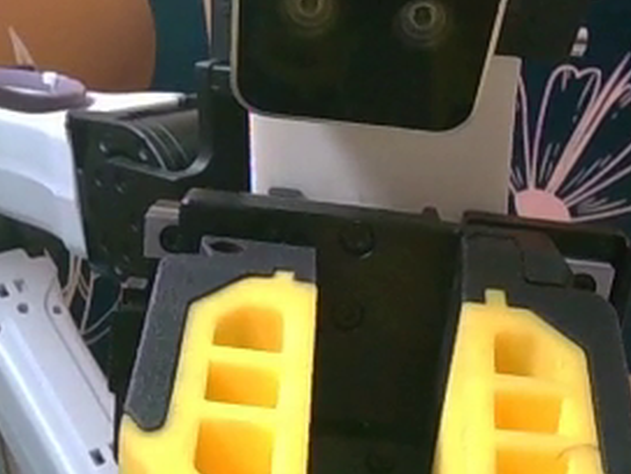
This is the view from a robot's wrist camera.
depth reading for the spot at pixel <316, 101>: 0.16 m
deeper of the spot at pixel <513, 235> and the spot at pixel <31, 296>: the spot at pixel <31, 296>
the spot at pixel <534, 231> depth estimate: 0.17 m
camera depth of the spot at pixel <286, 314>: 0.14 m
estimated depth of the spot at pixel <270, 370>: 0.13 m
